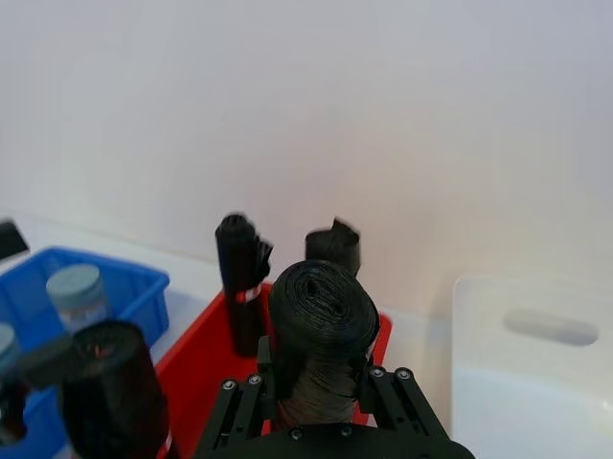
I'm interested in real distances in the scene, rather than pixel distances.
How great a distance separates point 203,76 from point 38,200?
41.6 centimetres

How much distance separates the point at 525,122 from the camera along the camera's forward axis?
1.113 feet

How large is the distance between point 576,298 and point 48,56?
67.0 cm

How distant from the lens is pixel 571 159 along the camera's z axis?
0.340 m

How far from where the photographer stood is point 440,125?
14.41 inches

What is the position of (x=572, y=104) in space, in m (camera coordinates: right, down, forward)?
(0.230, -0.108, 0.320)

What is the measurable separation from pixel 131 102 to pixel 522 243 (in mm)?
491

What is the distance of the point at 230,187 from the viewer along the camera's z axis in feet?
1.606

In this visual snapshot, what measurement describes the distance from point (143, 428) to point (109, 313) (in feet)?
0.755

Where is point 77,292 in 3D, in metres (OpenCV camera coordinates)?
(-0.228, 0.063, 0.377)

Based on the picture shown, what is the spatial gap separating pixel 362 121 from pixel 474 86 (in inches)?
4.28

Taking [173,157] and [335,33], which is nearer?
[335,33]

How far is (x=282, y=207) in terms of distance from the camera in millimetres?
477

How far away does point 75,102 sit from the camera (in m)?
0.511

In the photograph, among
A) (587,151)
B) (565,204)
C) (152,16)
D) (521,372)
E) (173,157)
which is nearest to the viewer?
(587,151)

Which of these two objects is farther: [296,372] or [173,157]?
[173,157]

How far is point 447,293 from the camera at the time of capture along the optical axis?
456 millimetres

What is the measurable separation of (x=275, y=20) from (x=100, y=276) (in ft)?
1.057

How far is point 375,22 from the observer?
343 millimetres

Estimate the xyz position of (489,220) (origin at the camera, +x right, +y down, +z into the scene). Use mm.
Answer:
(195, -10, 394)

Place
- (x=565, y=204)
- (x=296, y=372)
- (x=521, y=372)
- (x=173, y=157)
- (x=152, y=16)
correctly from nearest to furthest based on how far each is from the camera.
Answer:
(x=296, y=372) → (x=565, y=204) → (x=521, y=372) → (x=152, y=16) → (x=173, y=157)

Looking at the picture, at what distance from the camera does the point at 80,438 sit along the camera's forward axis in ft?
0.674

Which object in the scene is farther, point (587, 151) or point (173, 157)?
point (173, 157)
